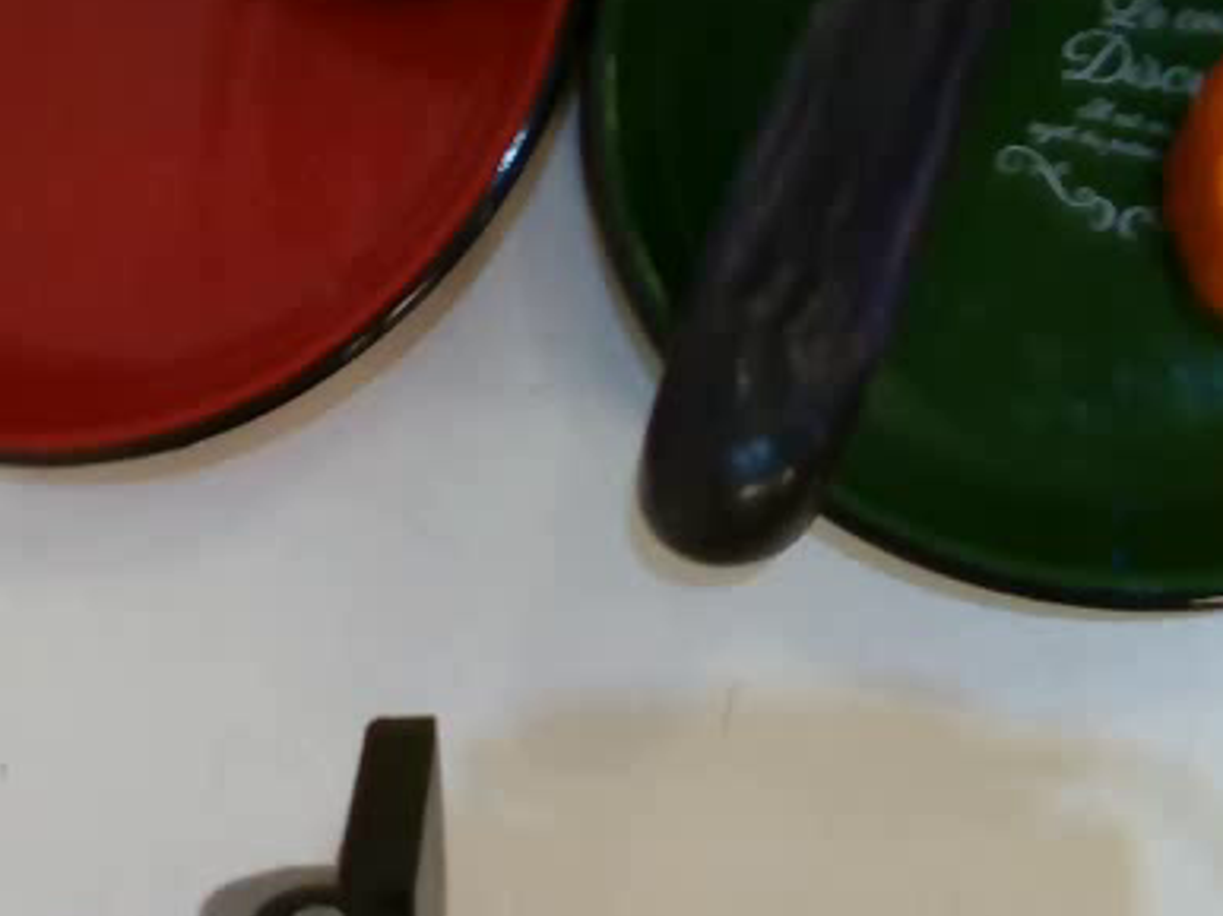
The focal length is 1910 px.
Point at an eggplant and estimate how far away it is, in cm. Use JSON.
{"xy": [790, 309], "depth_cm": 35.9}
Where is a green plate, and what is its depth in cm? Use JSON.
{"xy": [1069, 442], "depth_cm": 40.6}
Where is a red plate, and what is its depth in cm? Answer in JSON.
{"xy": [42, 179], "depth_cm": 47.3}
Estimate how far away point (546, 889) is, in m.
0.425
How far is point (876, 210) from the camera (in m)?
0.362
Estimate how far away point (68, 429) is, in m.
0.432
